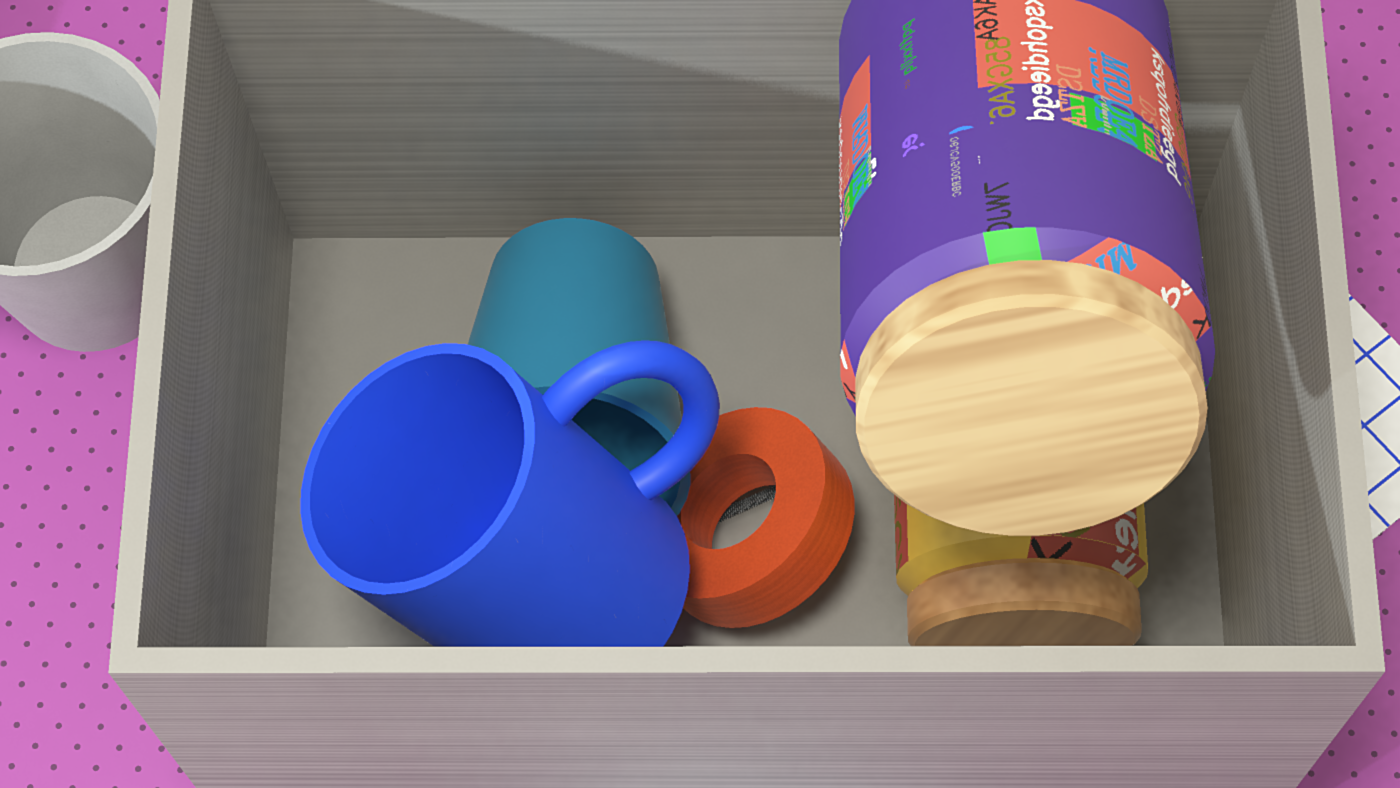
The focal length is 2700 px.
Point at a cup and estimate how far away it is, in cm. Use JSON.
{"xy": [74, 188], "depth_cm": 86.8}
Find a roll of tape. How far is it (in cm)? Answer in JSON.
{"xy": [789, 530], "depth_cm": 77.7}
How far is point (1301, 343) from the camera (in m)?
0.697
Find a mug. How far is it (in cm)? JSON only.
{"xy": [457, 471], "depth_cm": 76.7}
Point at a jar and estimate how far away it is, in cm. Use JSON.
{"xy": [1019, 258], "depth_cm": 60.9}
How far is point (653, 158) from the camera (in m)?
0.814
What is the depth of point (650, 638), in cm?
74.7
